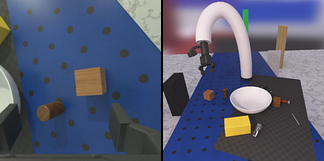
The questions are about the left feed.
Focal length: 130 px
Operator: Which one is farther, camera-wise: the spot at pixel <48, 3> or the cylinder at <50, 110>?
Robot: The spot at pixel <48, 3>
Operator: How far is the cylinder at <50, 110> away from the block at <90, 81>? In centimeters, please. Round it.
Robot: Roughly 8 cm
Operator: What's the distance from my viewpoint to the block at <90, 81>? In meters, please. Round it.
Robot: Roughly 0.19 m
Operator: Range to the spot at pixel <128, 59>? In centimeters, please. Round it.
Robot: Roughly 21 cm
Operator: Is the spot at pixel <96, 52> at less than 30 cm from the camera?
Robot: Yes
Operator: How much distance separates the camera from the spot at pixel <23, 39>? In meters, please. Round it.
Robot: Roughly 0.29 m
